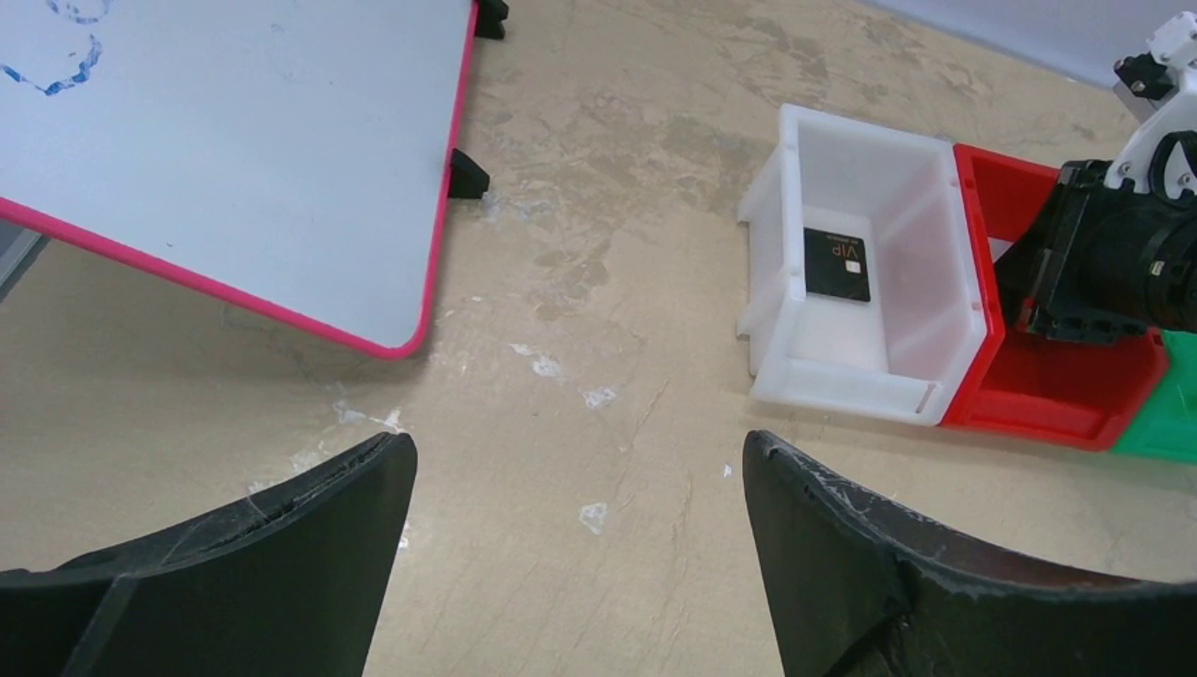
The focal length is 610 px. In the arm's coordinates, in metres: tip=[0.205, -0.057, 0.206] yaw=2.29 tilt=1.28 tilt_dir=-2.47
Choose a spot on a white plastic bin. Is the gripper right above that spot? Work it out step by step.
White plastic bin: pixel (858, 179)
Going straight down, the gripper lands at: (522, 547)
Gap right in the picture ≈ 0.212 m
Gap up in the picture ≈ 0.242 m
Picture right, in the arm's axes = (cos(yaw), sin(yaw)) = (cos(2.29), sin(2.29)) = (-0.659, 0.752)
Picture up, in the arm's axes = (-sin(yaw), cos(yaw)) = (-0.752, -0.659)
Move = gap right × picture right + gap up × picture up = 0.212 × (-0.659, 0.752) + 0.242 × (-0.752, -0.659) = (-0.322, 0.000) m
New position = tip + move = (0.205, -0.057) + (-0.322, 0.000) = (-0.117, -0.057) m
Length of the move = √((-0.322)² + 0.000²) = 0.322 m
Lined up (within 0.02 m)? 0.322 ≥ 0.02, so no
